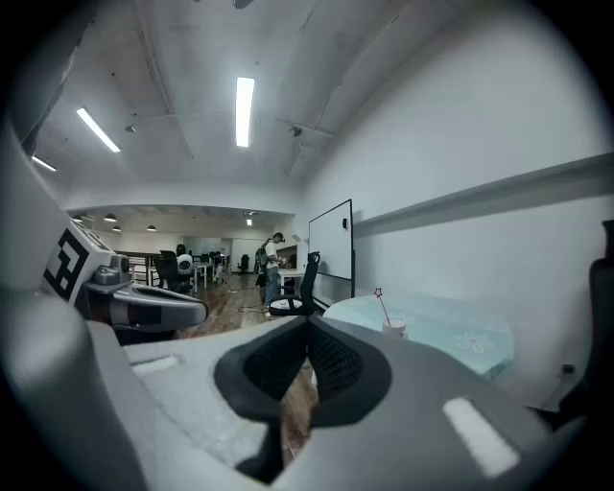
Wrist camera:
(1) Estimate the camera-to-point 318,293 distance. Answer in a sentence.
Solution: Relative to the camera, point 318,293 sits at a depth of 287 centimeters.
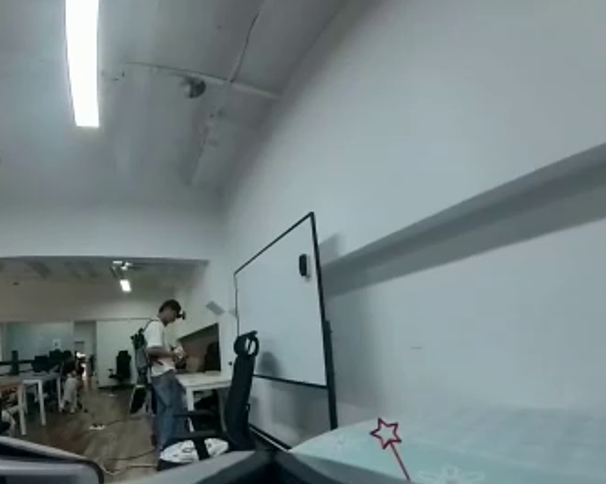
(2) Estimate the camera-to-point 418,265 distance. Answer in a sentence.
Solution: Relative to the camera, point 418,265 sits at a depth of 125 centimeters.
